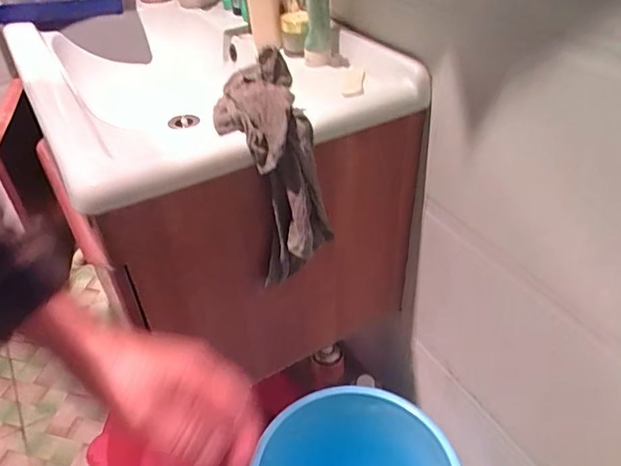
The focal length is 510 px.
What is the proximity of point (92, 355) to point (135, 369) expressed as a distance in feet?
0.092

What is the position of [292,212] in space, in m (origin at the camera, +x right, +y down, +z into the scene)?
(-0.023, -0.026, 0.635)

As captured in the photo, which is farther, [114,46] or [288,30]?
[114,46]

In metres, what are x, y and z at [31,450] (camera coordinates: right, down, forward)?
(-0.617, 0.480, 1.125)

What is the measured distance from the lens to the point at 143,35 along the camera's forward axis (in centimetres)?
112.4

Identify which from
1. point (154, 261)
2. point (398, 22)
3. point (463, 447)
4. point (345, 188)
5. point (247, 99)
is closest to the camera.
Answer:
point (247, 99)

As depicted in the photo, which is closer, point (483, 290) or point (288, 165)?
point (288, 165)

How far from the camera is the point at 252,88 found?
23.50 inches

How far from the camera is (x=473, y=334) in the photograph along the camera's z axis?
844mm

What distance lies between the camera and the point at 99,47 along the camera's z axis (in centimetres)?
102.5

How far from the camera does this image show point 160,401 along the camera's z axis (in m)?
0.318

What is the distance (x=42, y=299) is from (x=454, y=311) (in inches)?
26.69

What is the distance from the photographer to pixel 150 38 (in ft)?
3.782

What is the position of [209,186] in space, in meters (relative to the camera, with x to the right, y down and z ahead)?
(-0.116, -0.053, 0.586)

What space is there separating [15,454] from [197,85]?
901 millimetres

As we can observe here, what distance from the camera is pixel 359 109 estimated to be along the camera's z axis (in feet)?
2.333

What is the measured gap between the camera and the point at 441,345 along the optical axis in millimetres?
901

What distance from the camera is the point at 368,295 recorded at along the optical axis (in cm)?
91.8

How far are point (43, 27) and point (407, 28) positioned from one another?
0.673m

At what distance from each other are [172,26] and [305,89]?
0.456 metres

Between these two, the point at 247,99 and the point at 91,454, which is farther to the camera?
the point at 91,454

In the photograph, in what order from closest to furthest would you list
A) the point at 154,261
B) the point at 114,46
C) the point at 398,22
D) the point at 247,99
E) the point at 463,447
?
the point at 247,99
the point at 154,261
the point at 398,22
the point at 463,447
the point at 114,46

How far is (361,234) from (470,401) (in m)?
0.356
